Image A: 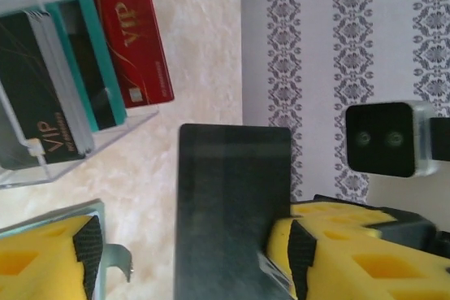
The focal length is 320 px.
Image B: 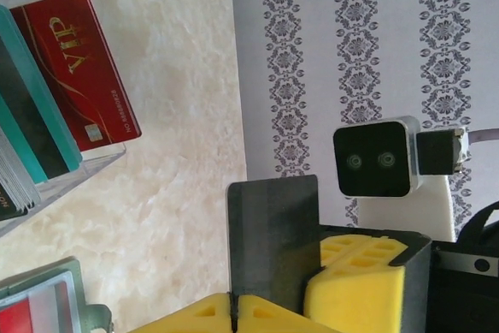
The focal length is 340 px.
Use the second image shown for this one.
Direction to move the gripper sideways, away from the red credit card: right.
